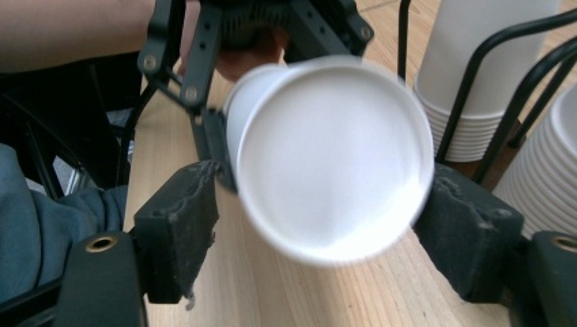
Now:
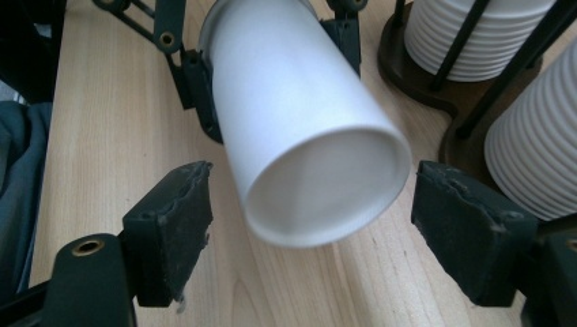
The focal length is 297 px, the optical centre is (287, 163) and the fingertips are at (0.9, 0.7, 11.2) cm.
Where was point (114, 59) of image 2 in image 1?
[175, 152]
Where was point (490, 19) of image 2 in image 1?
[466, 120]
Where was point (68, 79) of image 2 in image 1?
[139, 169]
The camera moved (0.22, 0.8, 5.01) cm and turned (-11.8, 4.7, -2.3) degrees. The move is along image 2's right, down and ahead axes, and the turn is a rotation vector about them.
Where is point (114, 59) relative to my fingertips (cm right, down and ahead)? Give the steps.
Match in image 1: (175, 152)
Lens distortion: small
Without the rotation = (175, 152) rotated by (11.8, -4.7, 2.3) degrees = (144, 82)
Parallax in x = 144 − 114 = 30 px
Pixels from centre = 144 − 287 = -143 px
Depth = (focal length × move right − pixels from centre × move ahead) / parallax = (297 × 0.22 − (-143) × 5.01) / 30 = (65.34 − (-716.43)) / 30 = 781.77 / 30 = 26.1 cm
Right of the camera ≈ -15.4 cm
Down from the camera ≈ -9.2 cm
From the fingertips = (right, down, depth) − fingertips = (-15.4, -9.2, 26.1) − (0.9, 0.7, 11.2) = (-16.3, -9.9, 14.9) cm
Would the fingertips close on that exact spot? no
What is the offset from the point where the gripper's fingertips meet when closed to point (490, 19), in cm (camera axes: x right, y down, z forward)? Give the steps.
Match in image 1: (466, 120)
Lens distortion: small
Without the rotation = (466, 120) rotated by (11.8, -4.7, 2.3) degrees = (445, 65)
Parallax in y = 65 − 19 = 46 px
Pixels from centre = 65 − 163 = -98 px
Depth = (focal length × move down − pixels from centre × move ahead) / parallax = (297 × 0.8 − (-98) × 5.01) / 46 = (237.6 − (-490.98)) / 46 = 728.58 / 46 = 15.8 cm
Right of the camera = (x − centre x) × depth / focal length = (490 − 287) × 15.8 / 297 = 10.8 cm
Down from the camera = (y − centre y) × depth / focal length = (19 − 163) × 15.8 / 297 = -7.7 cm
From the fingertips = (right, down, depth) − fingertips = (10.8, -7.7, 15.8) − (0.9, 0.7, 11.2) = (9.9, -8.4, 4.6) cm
Would the fingertips close on that exact spot? no
